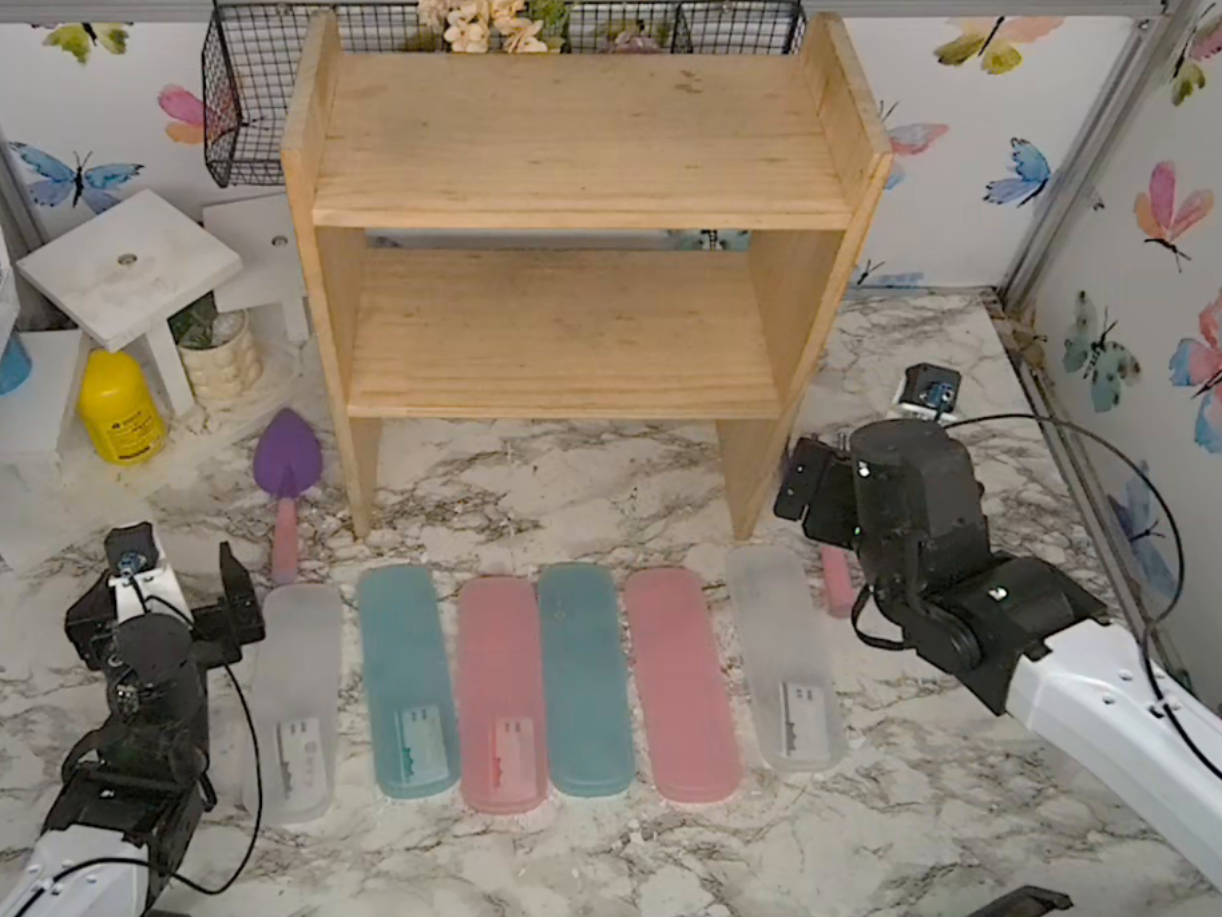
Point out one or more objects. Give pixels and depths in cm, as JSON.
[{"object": "purple toy trowel", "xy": [289, 460], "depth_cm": 108.8}, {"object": "black wire basket", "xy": [245, 62], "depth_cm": 98.6}, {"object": "small potted plant", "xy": [218, 349], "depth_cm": 106.7}, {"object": "yellow bottle", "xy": [119, 409], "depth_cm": 99.4}, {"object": "small white stool", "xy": [125, 274], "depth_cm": 94.2}]
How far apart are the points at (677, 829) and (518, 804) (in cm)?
13.5
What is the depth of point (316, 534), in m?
1.025
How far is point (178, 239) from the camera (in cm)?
97.1
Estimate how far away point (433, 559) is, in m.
1.011
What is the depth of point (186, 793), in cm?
65.7
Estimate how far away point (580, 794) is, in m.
0.859
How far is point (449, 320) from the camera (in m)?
0.924
